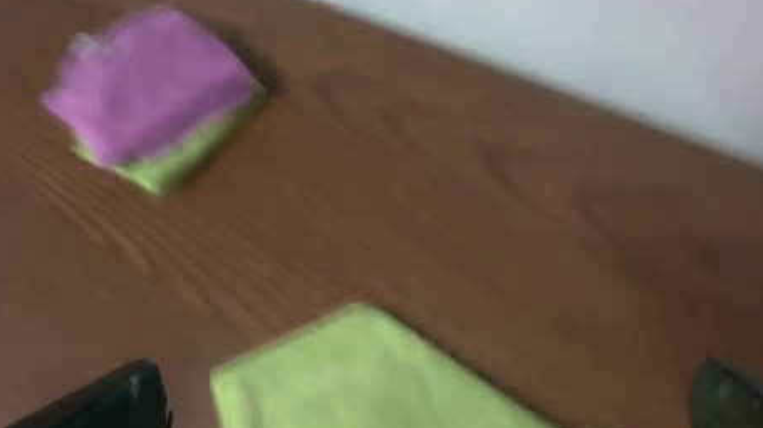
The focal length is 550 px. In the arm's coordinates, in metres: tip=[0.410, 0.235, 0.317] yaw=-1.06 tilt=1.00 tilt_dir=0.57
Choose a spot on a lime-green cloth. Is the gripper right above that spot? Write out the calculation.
Lime-green cloth: pixel (363, 423)
Going straight down, the gripper lands: below the image
Error right in the image ≈ -0.074 m
Error up in the image ≈ 0.055 m
Image right, in the arm's axes = (cos(yaw), sin(yaw)) = (cos(-1.06), sin(-1.06)) = (0.489, -0.872)
Image up, in the arm's axes = (-sin(yaw), cos(yaw)) = (0.872, 0.489)
Move = error right × image right + error up × image up = -0.074 × (0.489, -0.872) + 0.055 × (0.872, 0.489) = (0.012, 0.091) m
Goal = tip + move = (0.410, 0.235) + (0.012, 0.091) = (0.422, 0.326) m
Distance to move = √(0.012² + 0.091²) = 0.092 m
Lined up (within 0.02 m)? 0.092 ≥ 0.02, so no
